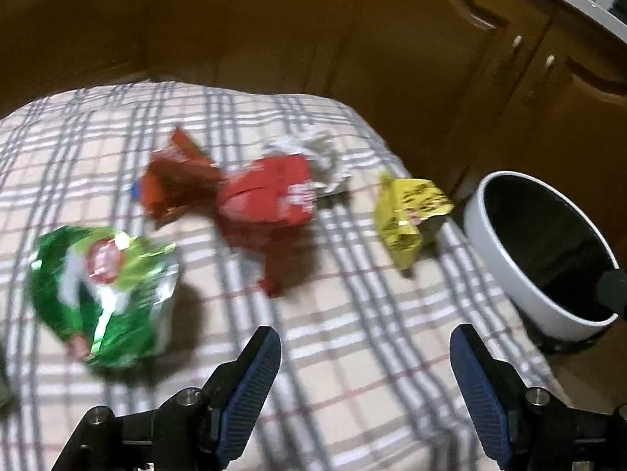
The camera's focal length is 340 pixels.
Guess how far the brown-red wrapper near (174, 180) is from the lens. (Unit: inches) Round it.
8in
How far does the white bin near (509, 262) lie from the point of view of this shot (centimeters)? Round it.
25cm
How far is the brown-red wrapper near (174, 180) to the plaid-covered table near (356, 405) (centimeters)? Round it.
18cm
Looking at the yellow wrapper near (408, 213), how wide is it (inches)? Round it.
2in
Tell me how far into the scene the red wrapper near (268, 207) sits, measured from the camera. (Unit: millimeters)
167mm
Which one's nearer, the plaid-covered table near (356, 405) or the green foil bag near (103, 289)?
the green foil bag
